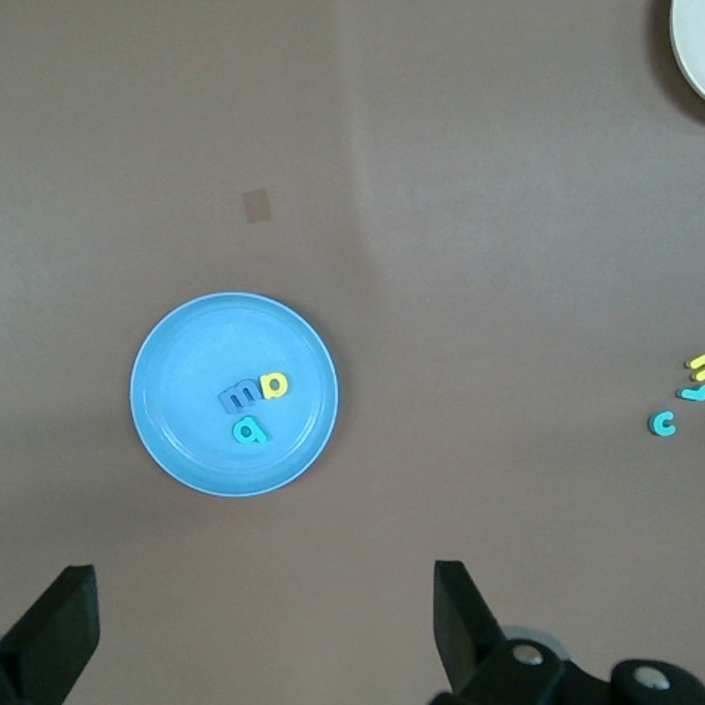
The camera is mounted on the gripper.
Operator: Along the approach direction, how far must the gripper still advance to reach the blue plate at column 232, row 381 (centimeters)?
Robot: Roughly 39.9 centimetres.
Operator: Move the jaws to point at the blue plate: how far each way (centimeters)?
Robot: Shift 6.1 centimetres left and 0.5 centimetres up.
